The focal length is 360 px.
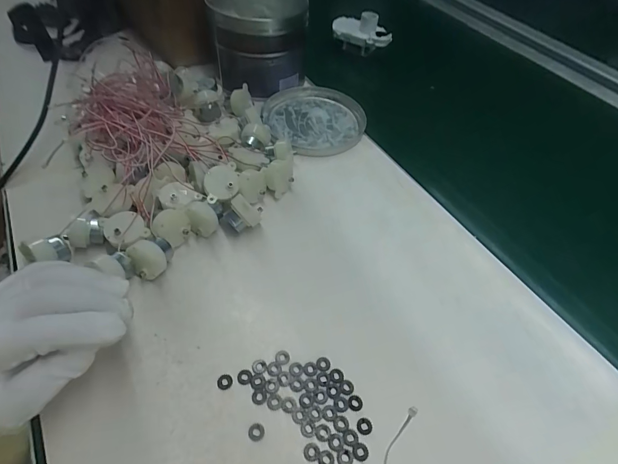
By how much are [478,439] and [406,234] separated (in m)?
0.182

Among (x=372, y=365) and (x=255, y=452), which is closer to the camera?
(x=255, y=452)

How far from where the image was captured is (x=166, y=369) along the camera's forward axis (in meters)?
0.265

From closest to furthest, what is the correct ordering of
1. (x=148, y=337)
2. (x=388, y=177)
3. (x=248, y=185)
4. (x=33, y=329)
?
(x=33, y=329)
(x=148, y=337)
(x=248, y=185)
(x=388, y=177)

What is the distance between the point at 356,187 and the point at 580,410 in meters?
0.264

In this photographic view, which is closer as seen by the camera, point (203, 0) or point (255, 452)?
point (255, 452)

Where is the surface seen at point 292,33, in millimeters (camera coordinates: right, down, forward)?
(-20, -244, 447)

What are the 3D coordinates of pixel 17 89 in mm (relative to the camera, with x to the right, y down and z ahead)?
(-434, -213, 542)

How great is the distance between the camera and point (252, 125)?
39.6cm

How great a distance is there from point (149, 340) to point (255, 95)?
33.6cm

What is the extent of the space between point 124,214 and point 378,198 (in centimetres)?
24.6

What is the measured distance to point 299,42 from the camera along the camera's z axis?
0.466m

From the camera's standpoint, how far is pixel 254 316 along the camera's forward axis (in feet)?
0.977

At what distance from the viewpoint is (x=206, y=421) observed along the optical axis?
245mm

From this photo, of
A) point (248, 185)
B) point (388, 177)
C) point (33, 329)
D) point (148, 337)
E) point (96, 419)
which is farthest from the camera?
point (388, 177)

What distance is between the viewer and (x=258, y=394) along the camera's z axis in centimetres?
25.8

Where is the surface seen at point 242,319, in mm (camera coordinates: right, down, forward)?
(-54, 71, 296)

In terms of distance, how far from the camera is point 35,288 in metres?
0.229

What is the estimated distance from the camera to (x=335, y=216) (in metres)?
0.373

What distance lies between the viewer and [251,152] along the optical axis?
1.261ft

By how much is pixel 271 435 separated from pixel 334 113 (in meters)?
0.386

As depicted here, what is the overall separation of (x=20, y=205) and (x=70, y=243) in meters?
0.113

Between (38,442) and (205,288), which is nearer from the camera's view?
(38,442)
